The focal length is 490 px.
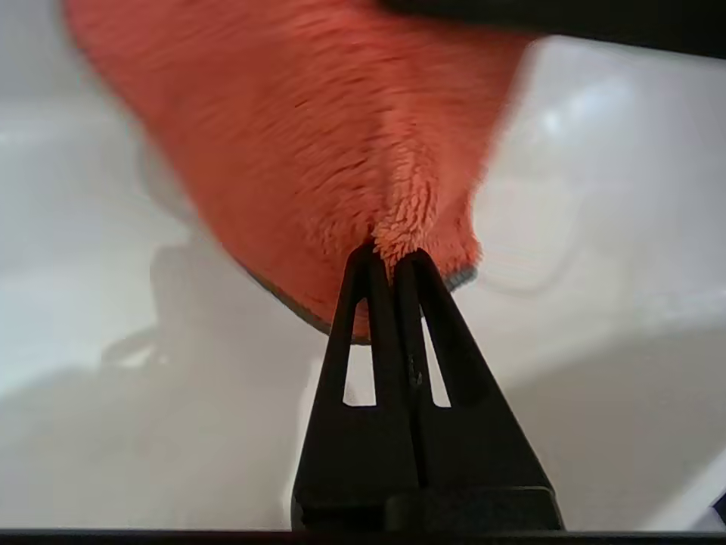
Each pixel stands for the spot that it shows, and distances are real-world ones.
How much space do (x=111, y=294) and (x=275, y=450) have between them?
0.114 m

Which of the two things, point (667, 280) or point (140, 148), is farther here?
point (667, 280)

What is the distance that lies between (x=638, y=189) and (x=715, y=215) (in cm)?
5.7

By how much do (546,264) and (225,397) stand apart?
23.5 centimetres

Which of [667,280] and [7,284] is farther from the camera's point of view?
[667,280]

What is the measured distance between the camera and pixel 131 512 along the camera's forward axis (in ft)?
0.712

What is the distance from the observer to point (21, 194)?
223 millimetres

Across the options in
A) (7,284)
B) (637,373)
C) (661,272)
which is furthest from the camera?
(661,272)

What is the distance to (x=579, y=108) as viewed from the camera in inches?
14.51

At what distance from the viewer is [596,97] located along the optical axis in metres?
0.368

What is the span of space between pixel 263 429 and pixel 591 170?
0.972 ft

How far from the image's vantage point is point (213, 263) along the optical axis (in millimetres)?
262

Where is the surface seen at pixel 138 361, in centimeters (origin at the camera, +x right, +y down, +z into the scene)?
(-11.0, 4.4, 23.4)

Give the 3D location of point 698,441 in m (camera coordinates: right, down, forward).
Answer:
(0.163, 0.083, 0.242)

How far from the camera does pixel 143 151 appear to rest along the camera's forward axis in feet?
0.834

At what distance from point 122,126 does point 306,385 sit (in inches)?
6.60

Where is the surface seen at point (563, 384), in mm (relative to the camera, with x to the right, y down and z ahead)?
(126, 71, 312)

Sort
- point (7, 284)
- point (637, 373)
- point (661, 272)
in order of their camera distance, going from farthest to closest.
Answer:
point (661, 272)
point (637, 373)
point (7, 284)

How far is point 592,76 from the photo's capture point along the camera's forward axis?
1.205 feet

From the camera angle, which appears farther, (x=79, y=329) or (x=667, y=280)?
(x=667, y=280)

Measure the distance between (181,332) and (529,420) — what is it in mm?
209

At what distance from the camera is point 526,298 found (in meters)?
0.338

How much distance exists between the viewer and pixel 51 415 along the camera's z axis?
0.211 meters
